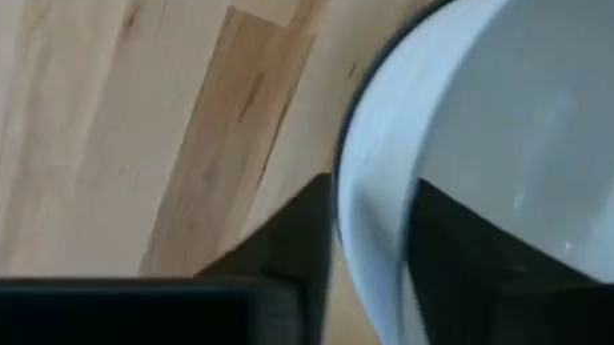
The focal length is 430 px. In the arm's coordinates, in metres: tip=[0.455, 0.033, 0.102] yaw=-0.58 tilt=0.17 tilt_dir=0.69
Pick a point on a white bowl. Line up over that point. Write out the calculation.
White bowl: at (537, 104)
Where the gripper would land: (374, 196)
Offset right in the image ≈ 0.073 m
Offset up in the image ≈ 0.014 m
Image right, in the arm's axes = (cos(yaw), sin(yaw)) = (cos(-0.58), sin(-0.58)) = (0.836, -0.548)
Image up, in the arm's axes = (-sin(yaw), cos(yaw)) = (0.548, 0.836)
Move = offset right * image right + offset up * image up = 0.073 * (0.836, -0.548) + 0.014 * (0.548, 0.836) = (0.069, -0.028) m
New position = tip + move = (0.455, 0.033) + (0.069, -0.028) = (0.524, 0.005) m
Length of the move = sqrt(0.069^2 + (-0.028)^2) = 0.074 m
Already lined up (within 0.02 m)? 0.074 >= 0.02, so no
